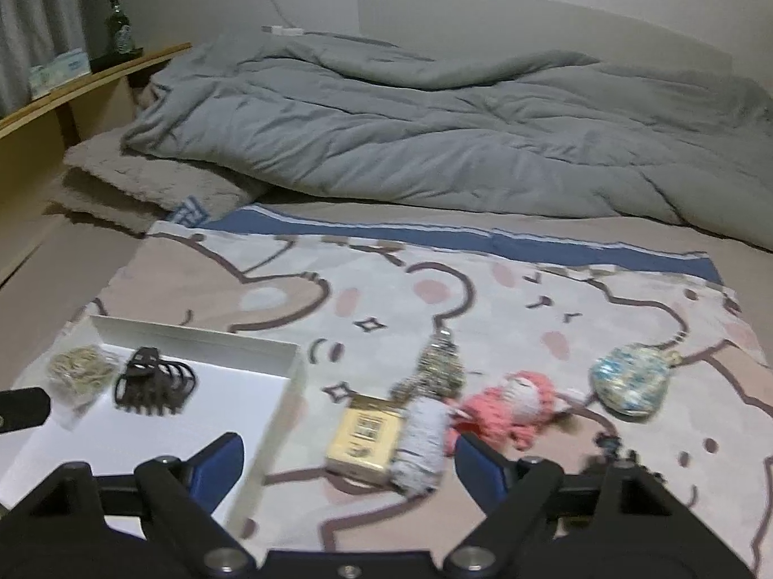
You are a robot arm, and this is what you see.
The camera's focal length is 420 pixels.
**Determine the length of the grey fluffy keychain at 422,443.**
8.7 centimeters

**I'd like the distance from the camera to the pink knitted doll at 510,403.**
35.5 centimeters

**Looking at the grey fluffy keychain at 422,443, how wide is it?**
3.9 centimeters

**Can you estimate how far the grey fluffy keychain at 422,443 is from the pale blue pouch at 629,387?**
22.8 centimeters

